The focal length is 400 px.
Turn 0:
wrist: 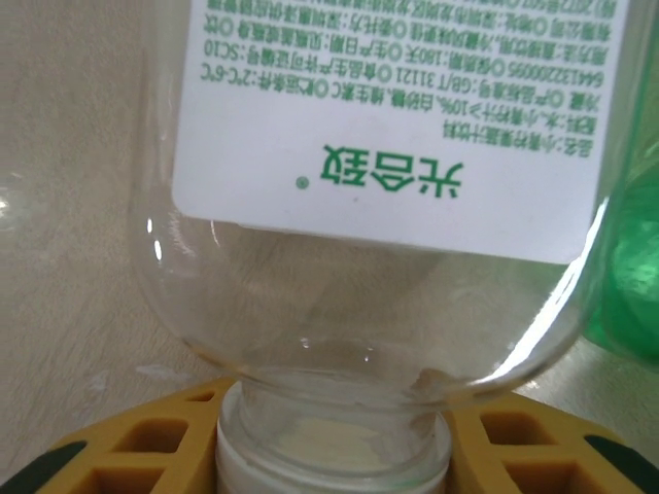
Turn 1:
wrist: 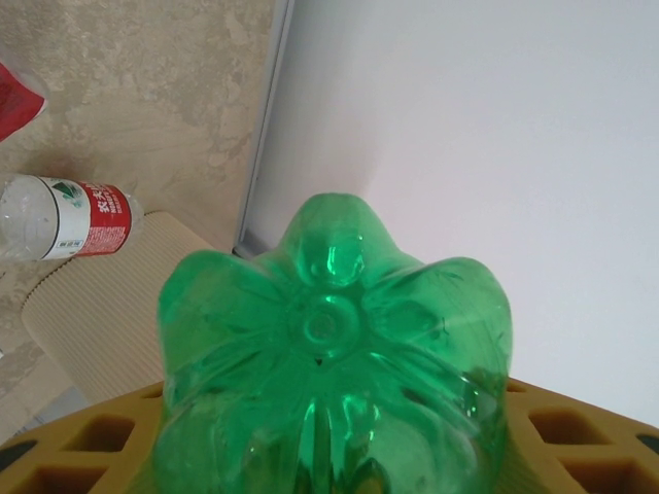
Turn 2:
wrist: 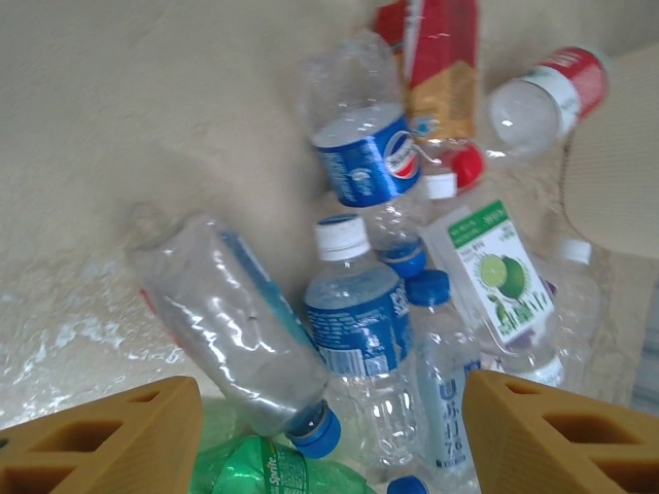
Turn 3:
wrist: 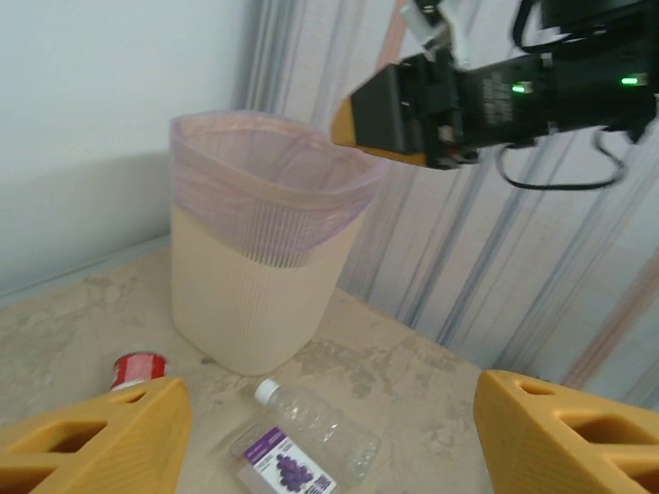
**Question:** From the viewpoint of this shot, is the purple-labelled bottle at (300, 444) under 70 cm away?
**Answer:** yes

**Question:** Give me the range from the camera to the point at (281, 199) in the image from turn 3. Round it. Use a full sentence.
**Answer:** The camera sees the point at (281, 199) in the image from turn 3 at a depth of 41 cm.

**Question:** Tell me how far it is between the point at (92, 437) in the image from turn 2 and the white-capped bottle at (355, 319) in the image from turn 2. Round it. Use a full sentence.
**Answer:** Taking depth into account, the point at (92, 437) in the image from turn 2 and the white-capped bottle at (355, 319) in the image from turn 2 are 16 cm apart.

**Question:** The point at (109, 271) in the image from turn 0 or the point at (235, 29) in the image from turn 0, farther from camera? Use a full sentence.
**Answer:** When the point at (109, 271) in the image from turn 0 and the point at (235, 29) in the image from turn 0 are compared by camera distance, the farther is the point at (109, 271) in the image from turn 0.

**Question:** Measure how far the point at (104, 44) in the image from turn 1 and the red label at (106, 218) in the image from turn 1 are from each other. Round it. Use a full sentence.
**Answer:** A straight line from the point at (104, 44) in the image from turn 1 to the red label at (106, 218) in the image from turn 1 would be 13 cm long.

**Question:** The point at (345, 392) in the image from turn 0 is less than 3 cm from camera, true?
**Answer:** no

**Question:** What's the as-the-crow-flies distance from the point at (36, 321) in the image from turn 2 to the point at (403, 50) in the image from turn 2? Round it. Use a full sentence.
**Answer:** The distance from the point at (36, 321) in the image from turn 2 to the point at (403, 50) in the image from turn 2 is 25 cm.

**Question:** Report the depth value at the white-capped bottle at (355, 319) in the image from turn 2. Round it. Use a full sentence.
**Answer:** The range from the camera to the white-capped bottle at (355, 319) in the image from turn 2 is 22 cm.

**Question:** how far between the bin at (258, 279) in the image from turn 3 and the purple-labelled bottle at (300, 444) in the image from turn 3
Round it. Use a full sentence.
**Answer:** The bin at (258, 279) in the image from turn 3 and the purple-labelled bottle at (300, 444) in the image from turn 3 sit about 20 cm from each other.

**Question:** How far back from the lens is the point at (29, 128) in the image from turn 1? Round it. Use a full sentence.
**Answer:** The camera sees the point at (29, 128) in the image from turn 1 at a depth of 28 cm.

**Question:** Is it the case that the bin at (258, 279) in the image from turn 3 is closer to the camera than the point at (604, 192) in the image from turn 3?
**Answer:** yes

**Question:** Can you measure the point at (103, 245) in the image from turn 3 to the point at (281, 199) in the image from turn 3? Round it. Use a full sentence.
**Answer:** As the crow flies, the point at (103, 245) in the image from turn 3 to the point at (281, 199) in the image from turn 3 is 54 cm.

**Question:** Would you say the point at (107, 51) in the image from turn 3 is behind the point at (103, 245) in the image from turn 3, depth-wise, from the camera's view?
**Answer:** no

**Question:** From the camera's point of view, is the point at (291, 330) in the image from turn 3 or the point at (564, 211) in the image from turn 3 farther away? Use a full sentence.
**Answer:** Between the point at (564, 211) in the image from turn 3 and the point at (291, 330) in the image from turn 3, the greater distance from the camera belongs to the point at (564, 211) in the image from turn 3.

